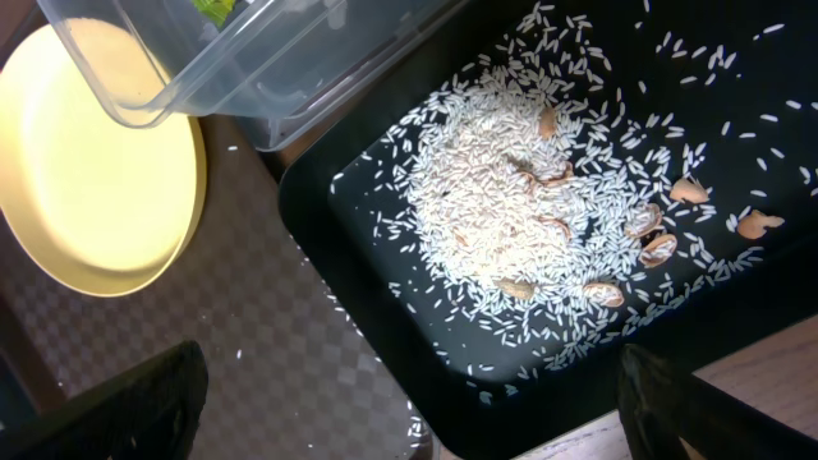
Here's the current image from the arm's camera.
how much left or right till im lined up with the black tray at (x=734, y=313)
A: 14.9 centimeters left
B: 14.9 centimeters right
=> B
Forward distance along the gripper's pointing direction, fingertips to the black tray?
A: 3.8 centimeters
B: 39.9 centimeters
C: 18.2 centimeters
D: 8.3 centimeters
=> D
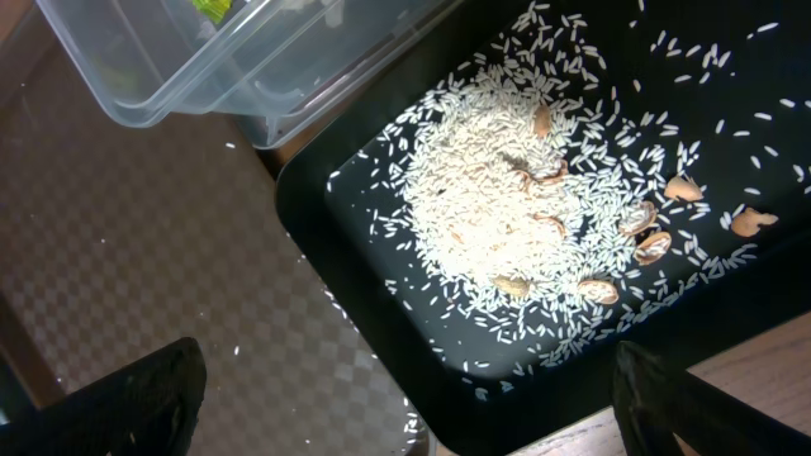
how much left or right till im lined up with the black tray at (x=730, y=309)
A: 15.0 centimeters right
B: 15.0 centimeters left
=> A
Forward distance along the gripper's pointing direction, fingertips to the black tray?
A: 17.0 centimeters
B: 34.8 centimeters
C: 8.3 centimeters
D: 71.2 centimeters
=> C
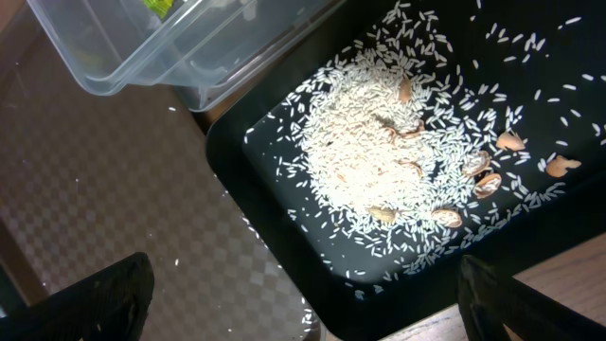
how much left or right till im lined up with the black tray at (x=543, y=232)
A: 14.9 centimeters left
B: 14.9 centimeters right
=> B
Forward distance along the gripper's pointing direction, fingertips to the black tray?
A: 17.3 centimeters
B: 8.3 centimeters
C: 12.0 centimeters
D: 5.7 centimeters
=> B
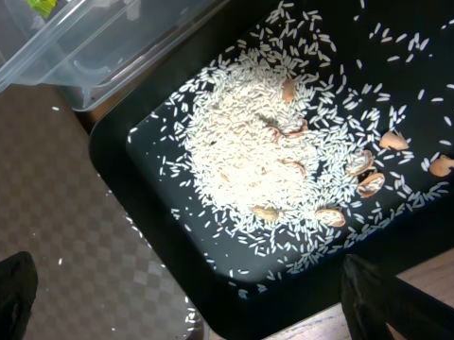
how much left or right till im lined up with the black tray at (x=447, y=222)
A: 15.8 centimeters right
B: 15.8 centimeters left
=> A
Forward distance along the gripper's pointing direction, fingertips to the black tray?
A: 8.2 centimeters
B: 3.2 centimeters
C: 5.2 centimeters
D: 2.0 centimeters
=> A
